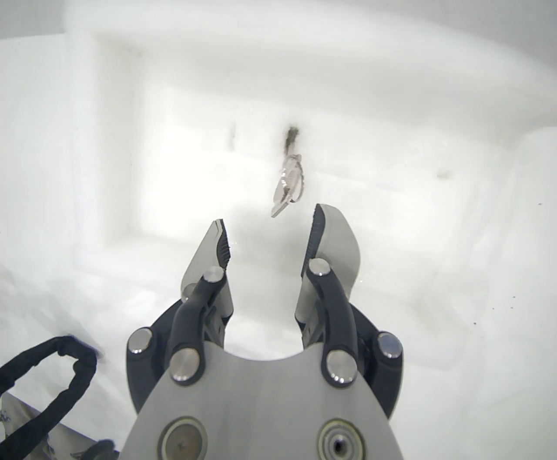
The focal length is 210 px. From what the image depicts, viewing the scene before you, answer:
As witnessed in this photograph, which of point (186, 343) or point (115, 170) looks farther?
point (115, 170)

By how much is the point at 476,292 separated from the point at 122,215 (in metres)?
0.294

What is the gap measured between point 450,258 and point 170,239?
20.5 centimetres

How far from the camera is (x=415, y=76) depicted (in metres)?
0.117

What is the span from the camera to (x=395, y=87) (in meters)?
0.120

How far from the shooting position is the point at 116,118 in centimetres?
14.8

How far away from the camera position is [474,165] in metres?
0.121

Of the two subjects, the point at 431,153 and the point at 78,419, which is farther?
the point at 78,419

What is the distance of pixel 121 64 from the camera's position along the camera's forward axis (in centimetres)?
13.5

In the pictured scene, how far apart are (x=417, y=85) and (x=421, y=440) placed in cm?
35.1

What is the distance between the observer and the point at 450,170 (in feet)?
0.408

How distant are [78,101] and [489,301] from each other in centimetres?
36.0

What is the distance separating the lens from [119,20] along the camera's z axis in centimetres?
13.2

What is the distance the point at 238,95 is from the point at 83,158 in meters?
0.138

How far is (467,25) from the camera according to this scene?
0.106 metres

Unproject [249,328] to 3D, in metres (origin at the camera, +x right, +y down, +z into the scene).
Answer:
(-0.021, 0.096, 0.191)

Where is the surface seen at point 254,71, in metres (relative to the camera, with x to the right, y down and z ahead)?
(-0.011, -0.099, 0.128)

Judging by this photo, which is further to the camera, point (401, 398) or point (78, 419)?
point (78, 419)

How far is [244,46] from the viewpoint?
0.127 meters

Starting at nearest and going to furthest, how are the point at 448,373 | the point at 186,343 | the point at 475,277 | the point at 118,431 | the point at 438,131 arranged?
the point at 186,343 < the point at 438,131 < the point at 475,277 < the point at 448,373 < the point at 118,431

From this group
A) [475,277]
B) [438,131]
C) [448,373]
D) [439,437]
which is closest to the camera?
[438,131]

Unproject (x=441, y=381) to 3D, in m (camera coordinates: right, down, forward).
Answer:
(0.159, 0.147, 0.178)

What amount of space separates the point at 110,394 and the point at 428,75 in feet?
1.572
